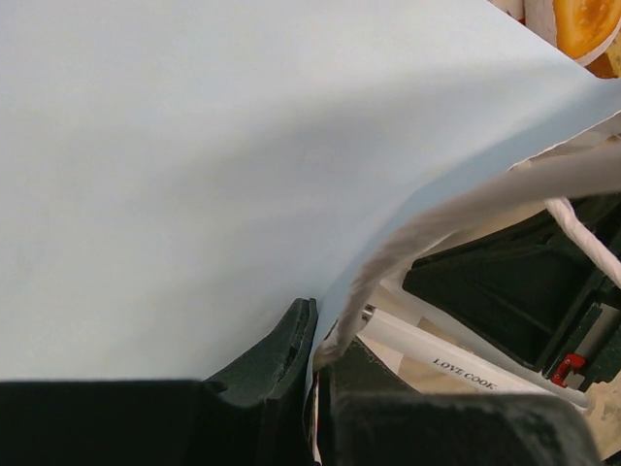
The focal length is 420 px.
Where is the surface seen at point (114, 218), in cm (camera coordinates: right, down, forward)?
(-8.2, -0.6, 18.2)

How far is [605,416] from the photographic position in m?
0.374

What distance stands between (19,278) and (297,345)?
14.2 cm

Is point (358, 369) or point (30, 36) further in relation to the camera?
point (30, 36)

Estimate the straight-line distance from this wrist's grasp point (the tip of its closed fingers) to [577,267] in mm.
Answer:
117

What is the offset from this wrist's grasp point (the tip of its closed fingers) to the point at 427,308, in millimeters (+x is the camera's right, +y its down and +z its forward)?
(65, 18, 91)

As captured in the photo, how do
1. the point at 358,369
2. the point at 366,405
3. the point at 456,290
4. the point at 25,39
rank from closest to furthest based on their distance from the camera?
1. the point at 366,405
2. the point at 358,369
3. the point at 25,39
4. the point at 456,290

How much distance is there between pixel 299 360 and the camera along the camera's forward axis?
92 mm

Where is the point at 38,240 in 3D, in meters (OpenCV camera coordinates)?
(-0.112, 0.003, 0.180)

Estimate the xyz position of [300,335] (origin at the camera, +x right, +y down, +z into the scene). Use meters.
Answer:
(-0.002, 0.026, 0.106)

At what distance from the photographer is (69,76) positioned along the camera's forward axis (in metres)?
0.178

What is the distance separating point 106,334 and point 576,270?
0.677ft

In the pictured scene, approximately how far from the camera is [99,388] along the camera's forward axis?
0.035m

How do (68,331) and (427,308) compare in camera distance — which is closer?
(68,331)

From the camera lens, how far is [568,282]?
17.9 cm

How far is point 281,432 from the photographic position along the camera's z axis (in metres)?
0.064

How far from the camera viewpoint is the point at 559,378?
0.597 ft

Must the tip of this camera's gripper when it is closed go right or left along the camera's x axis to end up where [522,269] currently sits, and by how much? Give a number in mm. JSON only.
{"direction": "right", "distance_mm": 96}

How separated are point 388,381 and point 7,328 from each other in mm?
172

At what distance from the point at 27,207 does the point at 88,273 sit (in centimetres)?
3.6

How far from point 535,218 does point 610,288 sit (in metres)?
0.045

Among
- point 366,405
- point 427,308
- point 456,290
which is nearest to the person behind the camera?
point 366,405

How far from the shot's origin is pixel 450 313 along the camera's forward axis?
0.721ft

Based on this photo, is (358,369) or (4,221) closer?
(358,369)

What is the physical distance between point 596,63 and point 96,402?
1.424 feet

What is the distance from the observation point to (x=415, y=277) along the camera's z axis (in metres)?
0.224

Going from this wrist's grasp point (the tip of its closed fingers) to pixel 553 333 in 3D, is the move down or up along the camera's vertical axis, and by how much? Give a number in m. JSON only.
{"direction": "down", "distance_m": 0.021}
